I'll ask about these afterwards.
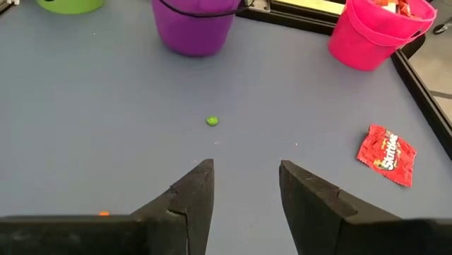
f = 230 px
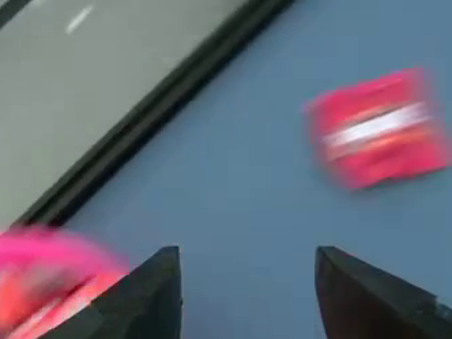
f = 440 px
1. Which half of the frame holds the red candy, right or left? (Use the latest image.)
Right.
